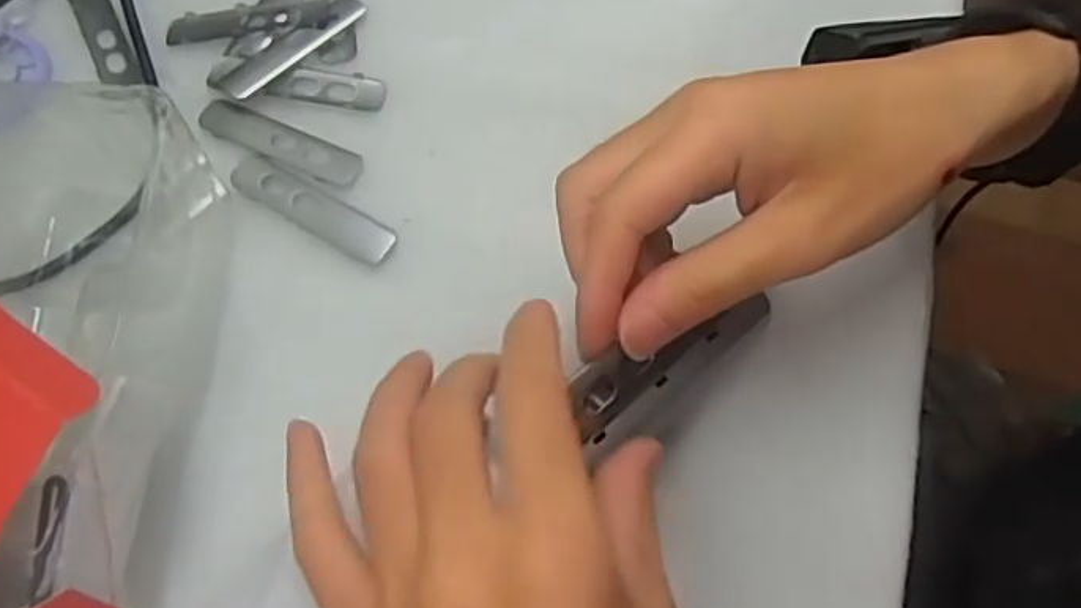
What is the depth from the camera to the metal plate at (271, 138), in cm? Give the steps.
Edge pixels: (202, 110), (358, 176)
Real span parallel to the image plane ≈ 7.3 cm
Span in pixels = √((358 − 202)² + (176 − 110)²) = 169 px
Focal length ≈ 870 px
Distance = focal length × real span / span in pixels = 870 × 7.3 / 169 = 37.6 cm
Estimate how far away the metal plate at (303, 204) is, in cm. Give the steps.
Edge pixels: (236, 165), (388, 253)
Real span parallel to the image plane ≈ 7.2 cm
Span in pixels = √((388 − 236)² + (253 − 165)²) = 176 px
Distance = focal length × real span / span in pixels = 870 × 7.2 / 176 = 35.6 cm
